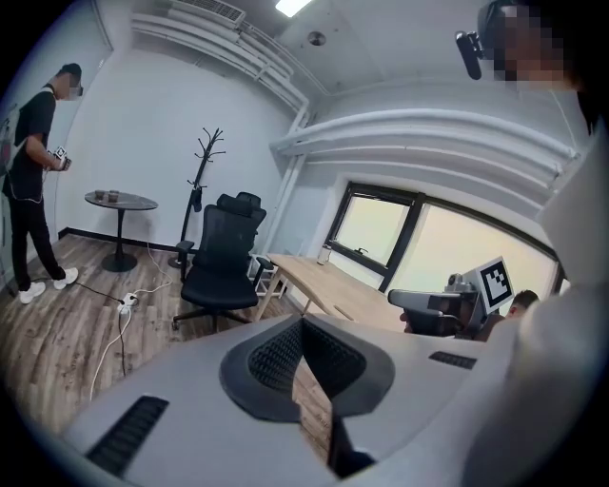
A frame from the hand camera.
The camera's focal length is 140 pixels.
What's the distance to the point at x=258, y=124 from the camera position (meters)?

roughly 1.74 meters

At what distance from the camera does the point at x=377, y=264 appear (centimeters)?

roughly 144 centimeters

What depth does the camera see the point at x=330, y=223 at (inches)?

roughly 74 inches

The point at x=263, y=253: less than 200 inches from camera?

yes

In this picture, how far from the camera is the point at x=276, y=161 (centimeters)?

roughly 218 centimeters

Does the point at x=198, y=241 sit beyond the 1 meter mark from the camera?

yes

